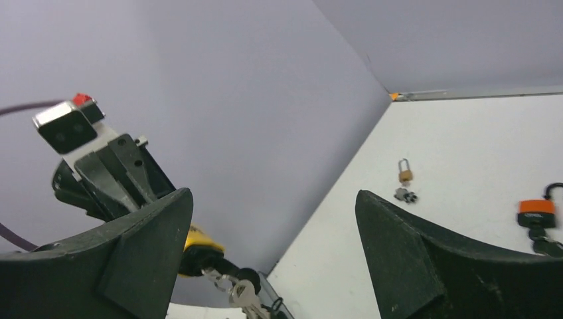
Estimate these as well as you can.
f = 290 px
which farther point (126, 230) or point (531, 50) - point (531, 50)
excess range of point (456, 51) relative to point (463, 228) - 15.1 centimeters
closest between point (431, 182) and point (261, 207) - point (431, 182)
